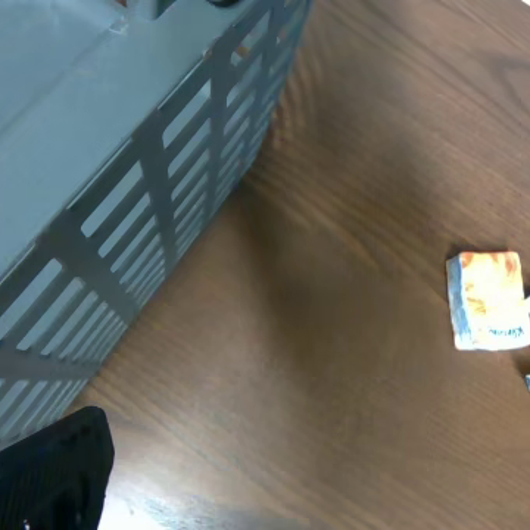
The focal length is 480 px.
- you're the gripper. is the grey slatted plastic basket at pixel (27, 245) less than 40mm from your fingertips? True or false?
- False.
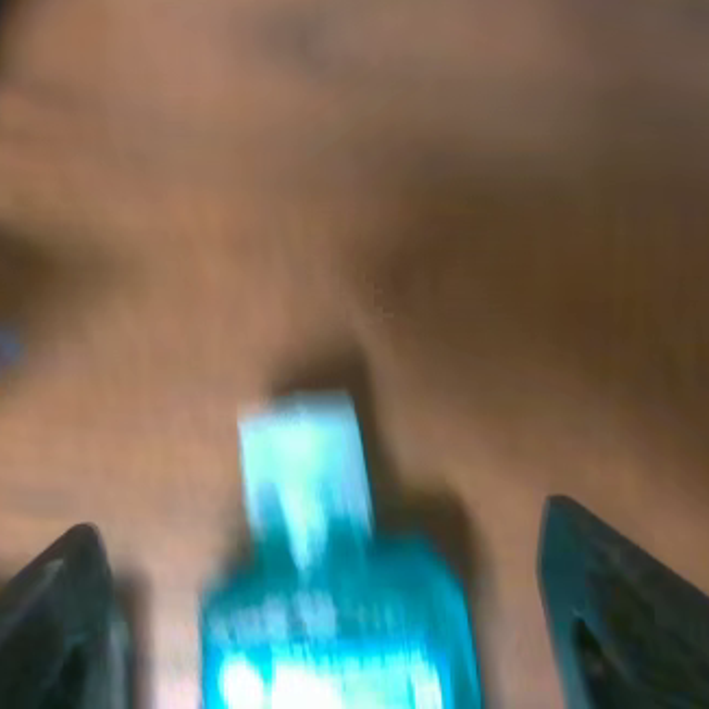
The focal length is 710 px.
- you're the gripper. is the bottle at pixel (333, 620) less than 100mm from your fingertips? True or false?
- True.
